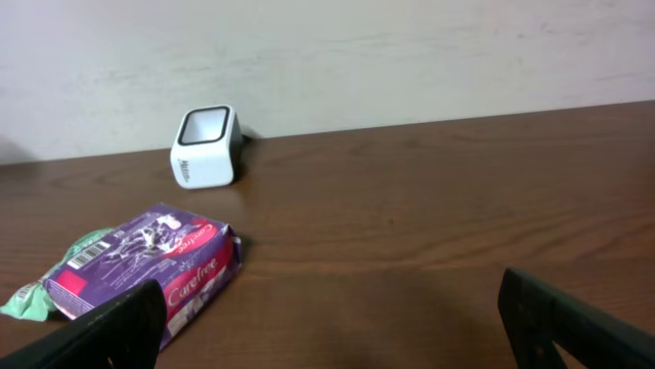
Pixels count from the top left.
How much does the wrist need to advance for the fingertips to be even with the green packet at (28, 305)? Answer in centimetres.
Roughly 16 centimetres ahead of the tips.

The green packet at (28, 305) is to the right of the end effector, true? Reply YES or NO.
NO

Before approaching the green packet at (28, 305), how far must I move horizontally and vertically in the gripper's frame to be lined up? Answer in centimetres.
Move the gripper 28 centimetres left and 16 centimetres down.

